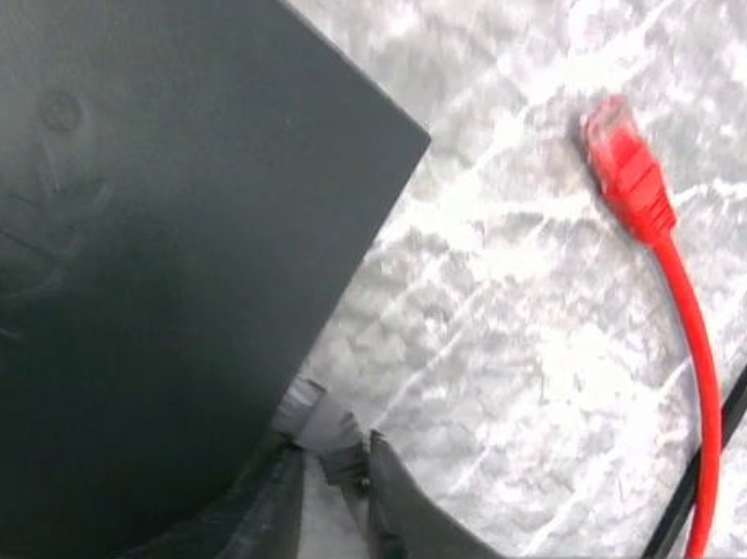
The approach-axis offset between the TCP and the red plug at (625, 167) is 6.3 cm.
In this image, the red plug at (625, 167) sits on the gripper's right.
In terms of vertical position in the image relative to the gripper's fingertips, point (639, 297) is further up.
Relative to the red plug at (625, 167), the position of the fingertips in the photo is lower.
